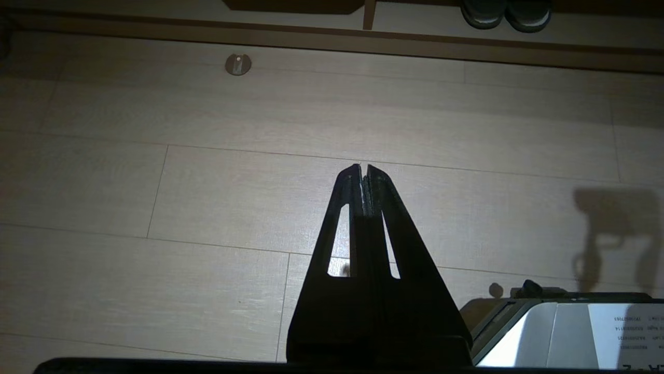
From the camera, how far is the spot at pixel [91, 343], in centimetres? approx. 62.1 centimetres
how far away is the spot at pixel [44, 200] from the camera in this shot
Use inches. approx. 27.4 inches
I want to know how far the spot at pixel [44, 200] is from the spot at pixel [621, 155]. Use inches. approx. 46.9 inches
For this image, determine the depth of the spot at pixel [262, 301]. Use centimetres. approx. 62.4 centimetres
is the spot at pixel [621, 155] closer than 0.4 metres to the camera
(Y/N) N
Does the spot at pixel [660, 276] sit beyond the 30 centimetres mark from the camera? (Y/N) Y
